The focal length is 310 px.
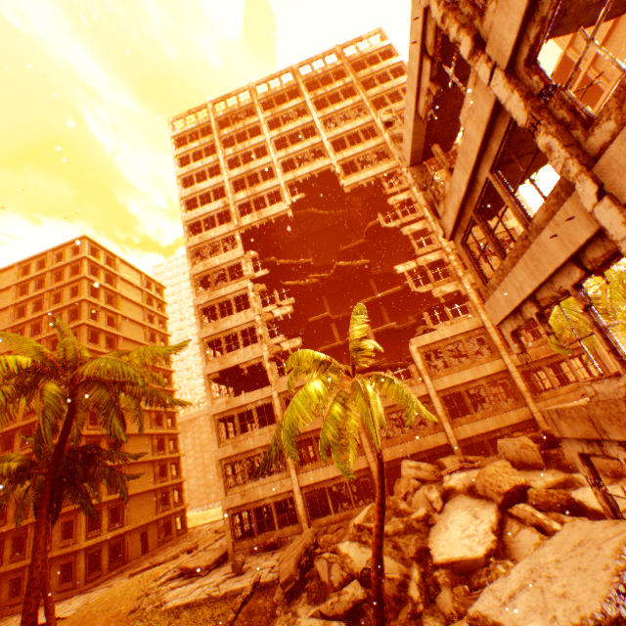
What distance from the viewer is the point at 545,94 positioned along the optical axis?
487 cm

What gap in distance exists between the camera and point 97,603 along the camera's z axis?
20016mm

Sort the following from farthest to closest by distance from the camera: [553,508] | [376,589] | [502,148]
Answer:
1. [553,508]
2. [376,589]
3. [502,148]

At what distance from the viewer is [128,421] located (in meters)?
36.2

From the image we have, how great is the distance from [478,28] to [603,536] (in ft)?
30.2

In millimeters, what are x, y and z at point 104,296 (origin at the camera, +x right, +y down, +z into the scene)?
(-26083, -2016, 39094)

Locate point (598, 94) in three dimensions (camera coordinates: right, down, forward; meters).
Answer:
(27.17, -20.83, 29.83)

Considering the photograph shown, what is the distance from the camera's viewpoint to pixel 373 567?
7777 millimetres

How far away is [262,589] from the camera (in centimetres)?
1360

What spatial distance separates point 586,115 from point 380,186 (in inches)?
1020

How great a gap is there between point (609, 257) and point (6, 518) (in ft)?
148

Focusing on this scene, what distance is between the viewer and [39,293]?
37344 millimetres

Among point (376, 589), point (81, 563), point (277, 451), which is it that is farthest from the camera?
point (81, 563)

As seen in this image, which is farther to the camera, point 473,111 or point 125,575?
point 125,575

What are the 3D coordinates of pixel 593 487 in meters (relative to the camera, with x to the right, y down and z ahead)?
(6.30, 3.92, 7.03)

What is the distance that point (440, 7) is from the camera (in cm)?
619

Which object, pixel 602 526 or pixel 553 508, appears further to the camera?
pixel 553 508

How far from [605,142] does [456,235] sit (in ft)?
17.8

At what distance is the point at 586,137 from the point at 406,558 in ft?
45.3

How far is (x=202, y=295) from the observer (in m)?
26.2

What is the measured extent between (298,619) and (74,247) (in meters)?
45.9

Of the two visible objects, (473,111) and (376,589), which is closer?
(473,111)

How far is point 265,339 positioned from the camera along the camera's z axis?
933 inches
